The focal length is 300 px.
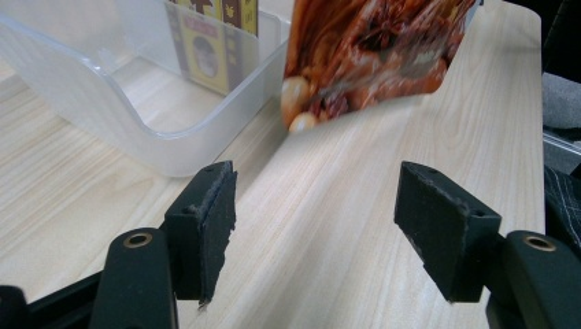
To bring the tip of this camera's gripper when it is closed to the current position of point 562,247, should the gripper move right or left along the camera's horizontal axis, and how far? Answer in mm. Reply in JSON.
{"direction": "right", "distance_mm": 48}

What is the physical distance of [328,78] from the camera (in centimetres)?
17.6

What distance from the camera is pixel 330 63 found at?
170mm

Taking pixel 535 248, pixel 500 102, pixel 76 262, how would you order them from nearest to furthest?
pixel 535 248 → pixel 76 262 → pixel 500 102

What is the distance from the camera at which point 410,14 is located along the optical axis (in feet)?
0.58

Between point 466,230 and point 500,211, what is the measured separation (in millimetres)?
162

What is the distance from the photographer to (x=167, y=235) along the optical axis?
0.07 metres

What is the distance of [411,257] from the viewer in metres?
0.17

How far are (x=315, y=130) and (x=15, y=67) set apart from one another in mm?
186

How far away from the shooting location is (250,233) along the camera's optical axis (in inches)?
6.77

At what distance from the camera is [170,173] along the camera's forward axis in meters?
0.18

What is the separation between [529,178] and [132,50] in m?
0.33

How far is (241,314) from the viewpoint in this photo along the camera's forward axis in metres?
0.15

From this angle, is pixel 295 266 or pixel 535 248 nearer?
pixel 535 248

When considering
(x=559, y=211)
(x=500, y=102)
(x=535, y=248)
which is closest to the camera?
(x=535, y=248)

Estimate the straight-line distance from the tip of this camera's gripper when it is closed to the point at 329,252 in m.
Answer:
0.07

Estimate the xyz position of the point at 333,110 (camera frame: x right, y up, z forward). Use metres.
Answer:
(0.029, 0.036, 0.198)

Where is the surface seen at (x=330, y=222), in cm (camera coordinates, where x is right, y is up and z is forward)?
(2.4, -3.5, 18.1)

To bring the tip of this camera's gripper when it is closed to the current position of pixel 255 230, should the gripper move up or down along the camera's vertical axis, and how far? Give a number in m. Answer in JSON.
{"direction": "down", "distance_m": 0.031}

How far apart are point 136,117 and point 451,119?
0.762 ft

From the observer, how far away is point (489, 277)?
6.9 cm

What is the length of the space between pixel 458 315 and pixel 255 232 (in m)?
0.12

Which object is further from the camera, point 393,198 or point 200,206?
point 393,198

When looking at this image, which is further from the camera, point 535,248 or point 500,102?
point 500,102

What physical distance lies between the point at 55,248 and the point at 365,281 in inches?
6.56

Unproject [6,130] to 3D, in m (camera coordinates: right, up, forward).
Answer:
(-0.190, 0.023, 0.197)

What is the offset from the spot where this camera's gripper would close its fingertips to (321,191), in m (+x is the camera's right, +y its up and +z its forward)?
(0.010, -0.010, 0.079)
